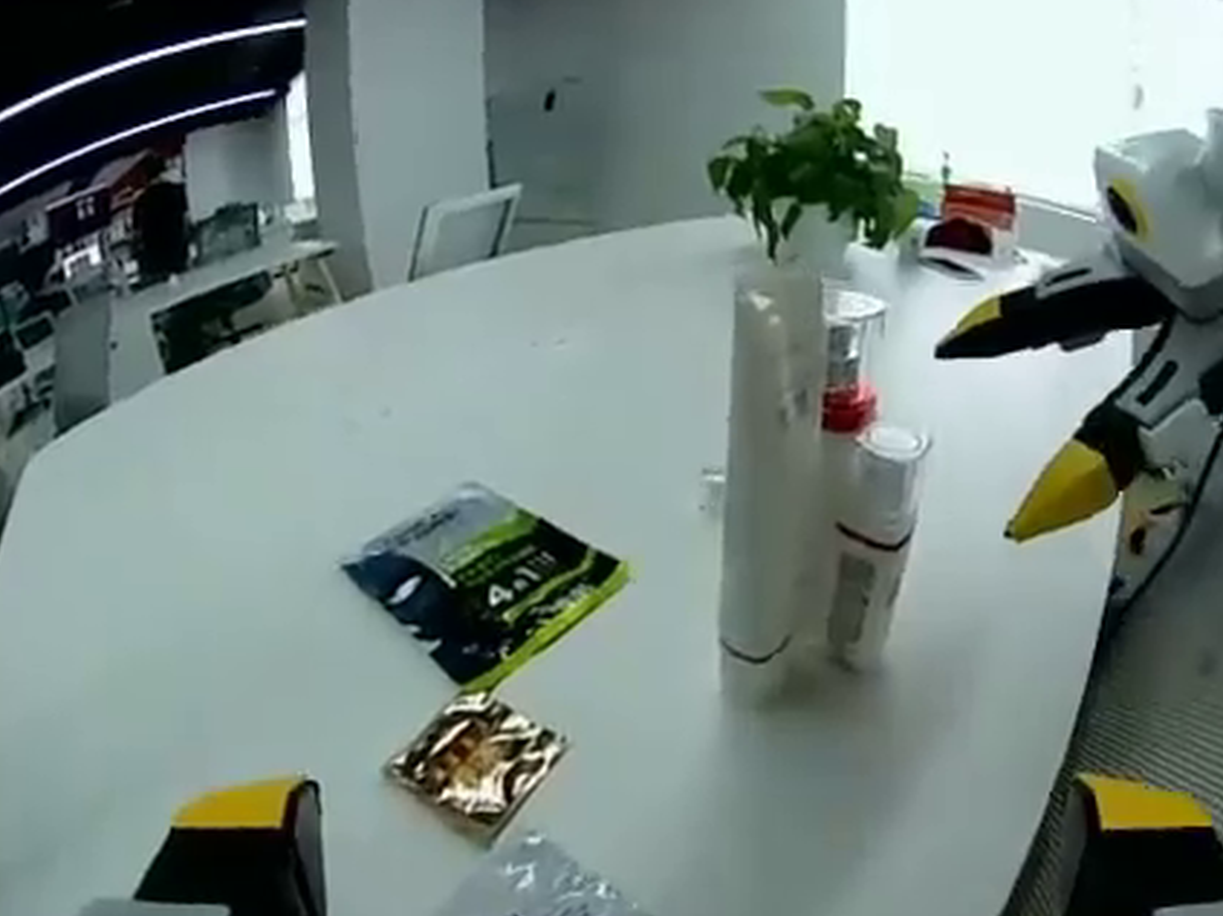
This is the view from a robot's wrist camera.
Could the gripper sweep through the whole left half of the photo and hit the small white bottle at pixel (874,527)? no
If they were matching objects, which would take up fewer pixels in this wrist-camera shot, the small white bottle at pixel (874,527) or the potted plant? the potted plant
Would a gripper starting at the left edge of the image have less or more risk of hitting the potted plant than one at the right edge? less
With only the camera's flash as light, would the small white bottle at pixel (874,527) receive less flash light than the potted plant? no
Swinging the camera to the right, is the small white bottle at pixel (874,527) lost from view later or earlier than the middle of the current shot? later
